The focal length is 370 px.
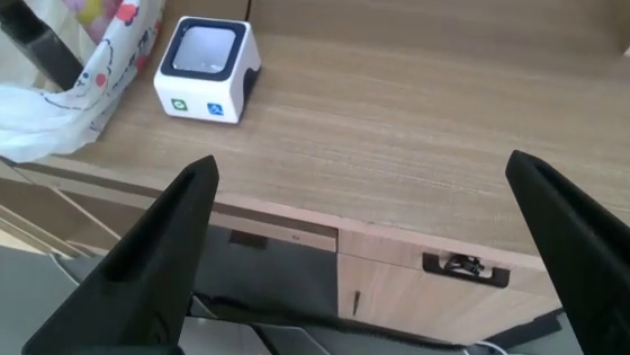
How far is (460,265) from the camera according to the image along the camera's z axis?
0.432 meters

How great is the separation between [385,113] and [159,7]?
1.190 ft

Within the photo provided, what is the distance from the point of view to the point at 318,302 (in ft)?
3.487

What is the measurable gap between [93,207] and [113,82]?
1.371ft

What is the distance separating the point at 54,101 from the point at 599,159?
2.031ft

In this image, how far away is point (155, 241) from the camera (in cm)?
9.0

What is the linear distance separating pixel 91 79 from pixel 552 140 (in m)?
0.542

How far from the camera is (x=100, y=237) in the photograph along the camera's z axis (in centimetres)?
110.0

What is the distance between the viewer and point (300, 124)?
1.523ft

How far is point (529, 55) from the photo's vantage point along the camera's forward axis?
0.520 meters

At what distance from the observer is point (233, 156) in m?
0.443

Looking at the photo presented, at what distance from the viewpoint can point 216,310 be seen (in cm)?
106.4

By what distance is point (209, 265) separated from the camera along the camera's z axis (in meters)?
1.140

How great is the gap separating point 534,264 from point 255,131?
13.85 inches

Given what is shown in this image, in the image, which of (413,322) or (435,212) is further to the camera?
(413,322)

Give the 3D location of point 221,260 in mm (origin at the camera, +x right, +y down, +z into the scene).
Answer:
(-289, 259, 1143)

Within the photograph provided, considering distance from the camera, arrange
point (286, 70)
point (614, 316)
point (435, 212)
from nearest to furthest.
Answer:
point (614, 316) → point (435, 212) → point (286, 70)

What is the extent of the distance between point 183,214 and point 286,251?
107.8 centimetres

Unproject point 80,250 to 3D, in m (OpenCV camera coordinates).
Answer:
(-0.729, 0.229, 1.163)

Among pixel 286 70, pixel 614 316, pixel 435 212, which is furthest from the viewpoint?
pixel 286 70

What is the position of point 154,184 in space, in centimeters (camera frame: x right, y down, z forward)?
(-19.0, 0.8, 44.3)

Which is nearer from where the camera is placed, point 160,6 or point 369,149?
point 369,149
